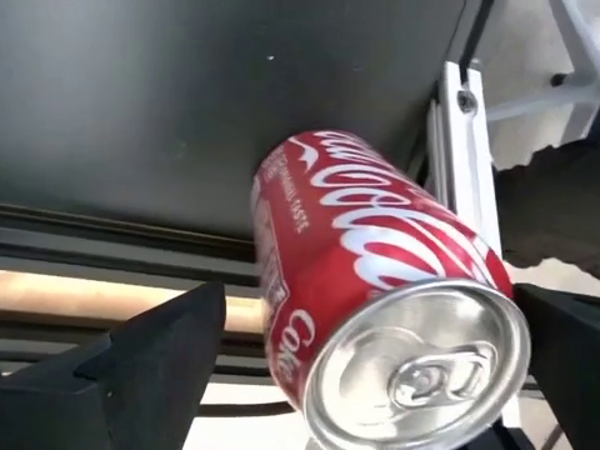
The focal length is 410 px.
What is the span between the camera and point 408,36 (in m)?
0.17

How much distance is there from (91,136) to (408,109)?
13.8cm

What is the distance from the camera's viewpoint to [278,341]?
0.09 meters

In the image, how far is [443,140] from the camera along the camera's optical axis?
0.17 meters

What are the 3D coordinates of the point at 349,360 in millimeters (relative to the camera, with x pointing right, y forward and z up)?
(10, 83, -28)

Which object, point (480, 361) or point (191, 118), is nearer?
point (480, 361)

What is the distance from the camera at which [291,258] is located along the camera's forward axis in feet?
0.32

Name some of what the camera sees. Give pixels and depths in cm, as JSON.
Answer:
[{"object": "red Coca-Cola can", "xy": [378, 326], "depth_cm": 8.0}]

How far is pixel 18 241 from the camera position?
0.587ft

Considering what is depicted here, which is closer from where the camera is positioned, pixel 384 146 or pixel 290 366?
pixel 290 366

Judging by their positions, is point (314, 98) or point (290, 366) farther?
point (314, 98)

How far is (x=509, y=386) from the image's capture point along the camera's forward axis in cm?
8.9

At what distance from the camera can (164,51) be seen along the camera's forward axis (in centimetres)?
16.2

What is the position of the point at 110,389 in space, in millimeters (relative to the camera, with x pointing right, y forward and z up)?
(-29, 63, -25)

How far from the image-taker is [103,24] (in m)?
0.15

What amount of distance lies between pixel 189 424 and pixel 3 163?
5.77 inches

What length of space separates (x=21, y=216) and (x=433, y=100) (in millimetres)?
188

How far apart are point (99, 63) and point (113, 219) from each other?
6.7 cm
